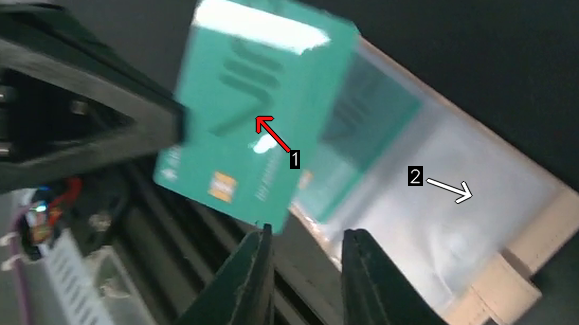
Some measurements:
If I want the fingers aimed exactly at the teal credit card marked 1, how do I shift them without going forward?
0.017 m to the left, then 0.004 m up
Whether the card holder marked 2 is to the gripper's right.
Yes
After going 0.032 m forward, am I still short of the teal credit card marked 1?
Yes
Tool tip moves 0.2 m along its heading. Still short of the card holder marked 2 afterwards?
No
